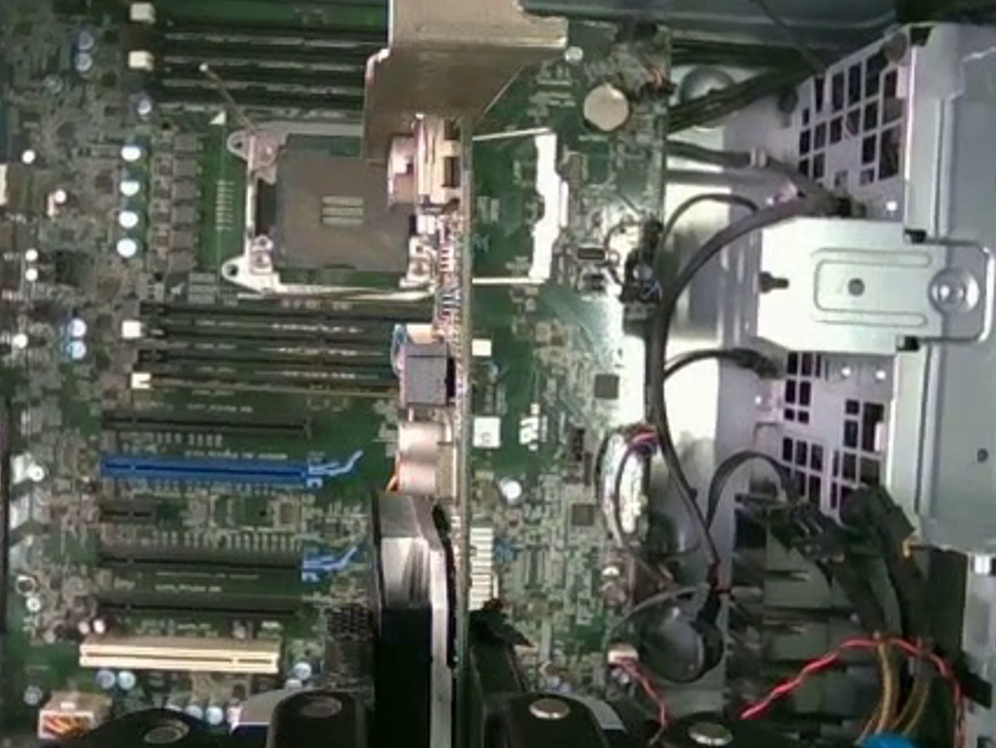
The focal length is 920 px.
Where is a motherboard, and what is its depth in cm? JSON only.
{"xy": [216, 288], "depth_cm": 40.5}
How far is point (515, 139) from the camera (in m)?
0.406
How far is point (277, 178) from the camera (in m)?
0.403
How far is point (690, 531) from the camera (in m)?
0.421
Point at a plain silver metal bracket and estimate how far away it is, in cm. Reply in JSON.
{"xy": [849, 286], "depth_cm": 33.2}
